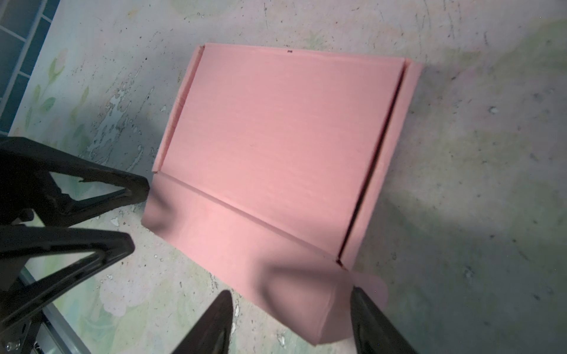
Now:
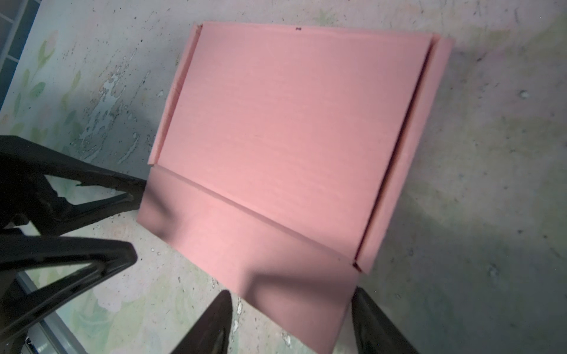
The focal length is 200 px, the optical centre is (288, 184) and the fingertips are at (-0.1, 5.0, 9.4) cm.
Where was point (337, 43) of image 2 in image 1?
[323, 64]
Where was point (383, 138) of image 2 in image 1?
[362, 149]
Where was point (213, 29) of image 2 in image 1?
[214, 50]
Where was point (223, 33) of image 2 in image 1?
[223, 53]
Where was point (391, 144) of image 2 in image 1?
[369, 154]
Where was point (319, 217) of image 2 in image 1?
[307, 218]
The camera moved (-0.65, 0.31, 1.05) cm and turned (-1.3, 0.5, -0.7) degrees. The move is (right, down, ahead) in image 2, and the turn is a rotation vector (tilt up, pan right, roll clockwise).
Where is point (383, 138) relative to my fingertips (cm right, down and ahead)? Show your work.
In image 1: (362, 149)
Lens distortion: small
With the camera's turn undone = (362, 149) rotated by (1.3, -0.5, 0.7) degrees = (361, 145)
Parallax in x = 361 - 383 = -22 px
Pixels from centre = 361 - 288 = 73 px
Depth = (focal length * move right - pixels from centre * move ahead) / parallax = (200 * (-0.65) - 73 * 1.05) / (-22) = (-130 - 76.65) / (-22) = -206.65 / (-22) = 9.4 cm
Right of the camera ≈ 4.5 cm
Down from the camera ≈ -2.0 cm
Offset = (right, down, depth) - fingertips = (4.5, -2.0, 9.4) - (-0.1, 5.0, 9.4) = (4.6, -7.0, 0.0) cm
Between the fingers? no
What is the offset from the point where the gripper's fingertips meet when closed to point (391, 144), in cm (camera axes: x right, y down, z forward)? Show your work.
In image 1: (369, 154)
Lens distortion: small
With the camera's turn undone = (369, 154) rotated by (1.3, -0.5, 0.7) degrees = (368, 150)
Parallax in x = 368 - 391 = -23 px
Pixels from centre = 368 - 288 = 80 px
Depth = (focal length * move right - pixels from centre * move ahead) / parallax = (200 * (-0.65) - 80 * 1.05) / (-23) = (-130 - 84) / (-23) = -214 / (-23) = 9.3 cm
Right of the camera = (x - centre x) * depth / focal length = (391 - 288) * 9.3 / 200 = 4.8 cm
Down from the camera = (y - centre y) * depth / focal length = (144 - 184) * 9.3 / 200 = -1.9 cm
Offset = (right, down, depth) - fingertips = (4.8, -1.9, 9.3) - (-0.1, 5.0, 9.4) = (4.9, -6.9, -0.1) cm
Between the fingers? no
